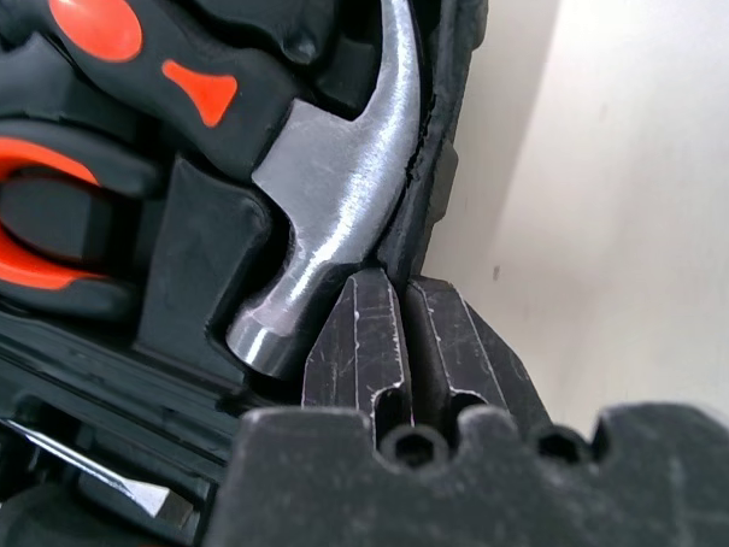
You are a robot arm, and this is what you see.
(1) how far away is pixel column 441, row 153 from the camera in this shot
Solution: roughly 10.1cm
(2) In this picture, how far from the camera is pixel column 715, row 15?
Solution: roughly 12.0cm
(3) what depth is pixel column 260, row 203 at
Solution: roughly 11.4cm
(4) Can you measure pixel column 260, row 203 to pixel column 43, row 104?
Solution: roughly 6.6cm
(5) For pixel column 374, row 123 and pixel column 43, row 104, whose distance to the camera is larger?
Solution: pixel column 43, row 104
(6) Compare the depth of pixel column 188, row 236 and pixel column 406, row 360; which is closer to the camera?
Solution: pixel column 406, row 360
